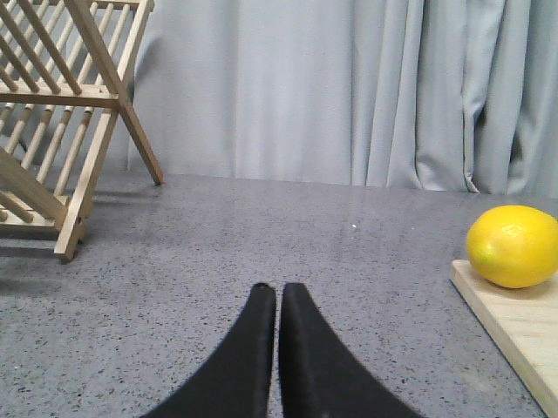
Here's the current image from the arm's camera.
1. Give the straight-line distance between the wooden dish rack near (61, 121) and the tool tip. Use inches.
17.6
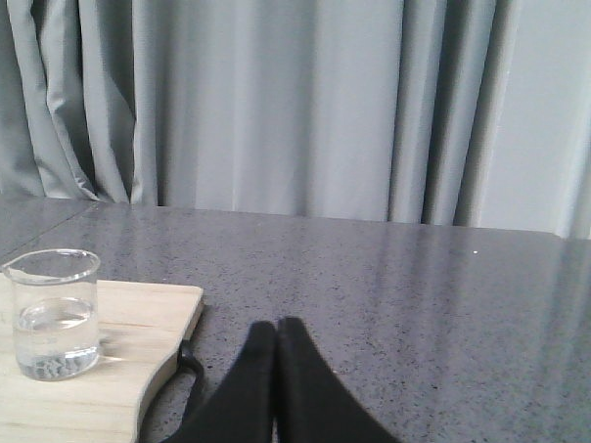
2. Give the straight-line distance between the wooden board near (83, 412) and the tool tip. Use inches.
6.8
